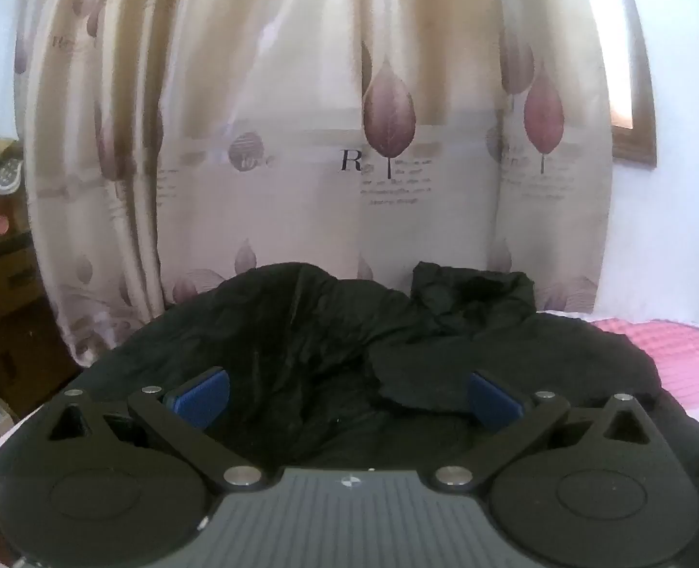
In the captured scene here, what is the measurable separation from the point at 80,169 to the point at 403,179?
2.713ft

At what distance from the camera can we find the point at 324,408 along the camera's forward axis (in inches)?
15.03

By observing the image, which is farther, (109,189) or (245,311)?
(109,189)

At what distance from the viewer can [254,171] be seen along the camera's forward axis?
0.670 metres

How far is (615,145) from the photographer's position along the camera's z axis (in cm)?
51.5

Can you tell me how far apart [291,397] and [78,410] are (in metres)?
0.296

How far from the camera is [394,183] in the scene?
0.583 metres

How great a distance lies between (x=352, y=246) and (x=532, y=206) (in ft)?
1.116

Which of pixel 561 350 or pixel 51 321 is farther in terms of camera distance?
pixel 51 321

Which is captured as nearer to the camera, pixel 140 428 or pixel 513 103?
pixel 140 428

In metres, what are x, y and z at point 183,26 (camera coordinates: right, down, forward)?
(-0.337, -0.521, 0.531)

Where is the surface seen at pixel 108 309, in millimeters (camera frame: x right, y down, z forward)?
(-678, 71, 849)

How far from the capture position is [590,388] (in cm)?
33.6

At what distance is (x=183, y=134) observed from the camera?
0.611 meters

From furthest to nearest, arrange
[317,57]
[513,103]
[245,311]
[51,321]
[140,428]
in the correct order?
[51,321], [317,57], [513,103], [245,311], [140,428]

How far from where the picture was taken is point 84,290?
0.813 m

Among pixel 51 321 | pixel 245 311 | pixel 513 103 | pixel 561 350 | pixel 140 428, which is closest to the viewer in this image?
pixel 140 428

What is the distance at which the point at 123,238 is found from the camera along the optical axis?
669 millimetres

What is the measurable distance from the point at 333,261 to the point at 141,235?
41.4cm

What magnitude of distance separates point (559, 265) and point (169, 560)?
707mm

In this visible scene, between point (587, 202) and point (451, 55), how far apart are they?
1.189ft

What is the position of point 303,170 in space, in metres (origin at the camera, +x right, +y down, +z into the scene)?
(-0.088, -0.216, 0.657)

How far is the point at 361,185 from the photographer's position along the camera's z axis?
603 millimetres
